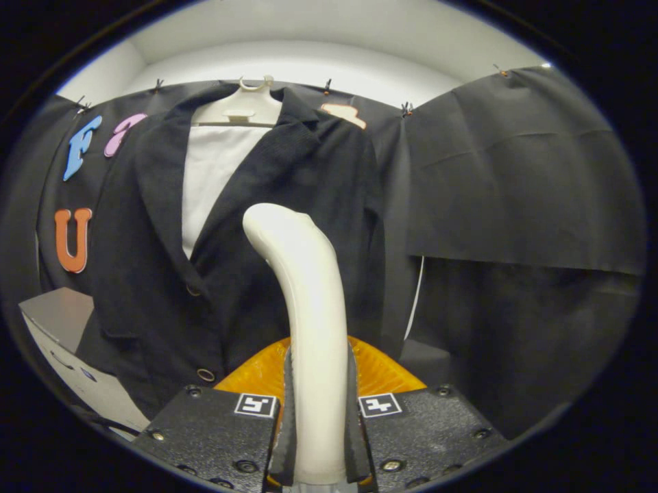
Q: Please report the distance between the lens and the dark jacket at 295,174. Roughly is fine.
A: 24 cm from the camera.
Q: Work out how far the white shirt at 211,171 is from the camera's viewpoint. Roughly is fine.
A: Its depth is about 22 cm.
Q: please estimate depth for the spot at pixel 440,372
Roughly is fine.
A: About 59 cm from the camera.
Q: Check: the spot at pixel 454,161 nearer than 30 cm to camera?
A: No
Q: From the camera, how far is the spot at pixel 243,381? Roughly is fine.
A: 7 cm from the camera.
Q: In three-dimensional space, how far apart are the white shirt at 211,171 and the dark jacket at 295,174? Roughly is fine.
A: I'd say 10 cm.
Q: depth from camera for the spot at pixel 169,260
Roughly is fine.
A: Somewhere near 18 cm.
Q: Let me know the depth of the spot at pixel 168,230. Roughly is fine.
A: 18 cm or so.
